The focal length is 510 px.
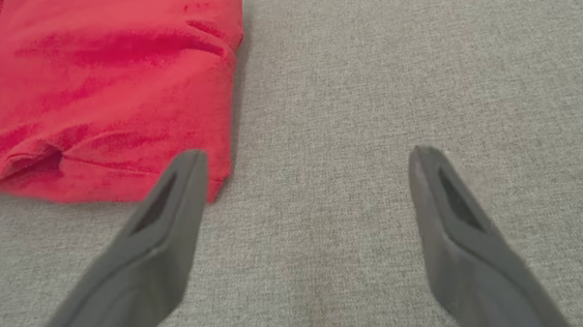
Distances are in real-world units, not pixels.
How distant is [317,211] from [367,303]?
4.5cm

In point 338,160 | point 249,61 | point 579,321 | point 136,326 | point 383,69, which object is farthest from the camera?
point 249,61

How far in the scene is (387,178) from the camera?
20.9 cm

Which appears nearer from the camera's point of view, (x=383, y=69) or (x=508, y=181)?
(x=508, y=181)

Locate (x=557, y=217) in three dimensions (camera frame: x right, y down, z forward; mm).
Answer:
(96, 20, 177)

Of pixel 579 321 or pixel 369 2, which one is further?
pixel 369 2

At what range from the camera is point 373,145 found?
0.22 metres

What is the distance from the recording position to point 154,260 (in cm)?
8.3

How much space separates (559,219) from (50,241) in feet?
0.72

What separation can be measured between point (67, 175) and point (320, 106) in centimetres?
11.9

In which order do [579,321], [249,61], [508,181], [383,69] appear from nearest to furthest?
[579,321]
[508,181]
[383,69]
[249,61]

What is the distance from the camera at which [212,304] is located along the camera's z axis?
197 millimetres

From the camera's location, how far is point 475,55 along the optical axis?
24.1cm

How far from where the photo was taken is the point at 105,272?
79 millimetres

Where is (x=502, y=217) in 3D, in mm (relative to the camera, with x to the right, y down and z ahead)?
(79, 20, 183)

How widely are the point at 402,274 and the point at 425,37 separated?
0.449 ft

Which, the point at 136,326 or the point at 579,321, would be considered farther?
the point at 579,321

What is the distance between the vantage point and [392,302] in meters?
0.18

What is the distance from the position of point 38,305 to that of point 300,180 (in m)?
0.12

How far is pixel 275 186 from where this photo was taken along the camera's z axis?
0.22m

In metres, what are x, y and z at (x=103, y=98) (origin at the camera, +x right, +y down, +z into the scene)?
(-0.093, -0.032, 0.255)

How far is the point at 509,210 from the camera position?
18.4 centimetres

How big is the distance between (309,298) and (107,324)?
0.12 m
